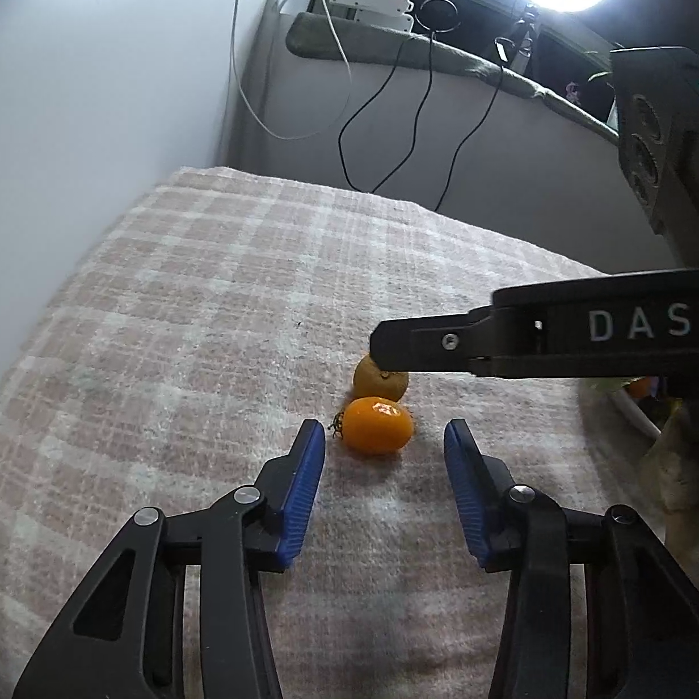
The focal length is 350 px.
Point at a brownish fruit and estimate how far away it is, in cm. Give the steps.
Pixel: (370, 382)
Endpoints: (354, 373), (403, 394)
Size in pixels = √((403 − 354)² + (394 − 373)²) = 53 px
True size ≈ 2.4 cm
Depth = focal length × true size ÷ size in pixels = 350 × 2.4 ÷ 53 = 15.8 cm
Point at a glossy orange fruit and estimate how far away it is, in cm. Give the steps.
Pixel: (374, 426)
Endpoints: (351, 402), (398, 449)
Size in pixels = √((398 − 351)² + (449 − 402)²) = 66 px
True size ≈ 2.7 cm
Depth = focal length × true size ÷ size in pixels = 350 × 2.7 ÷ 66 = 14.3 cm
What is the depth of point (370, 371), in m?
0.153
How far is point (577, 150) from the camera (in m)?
0.520
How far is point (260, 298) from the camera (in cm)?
18.8
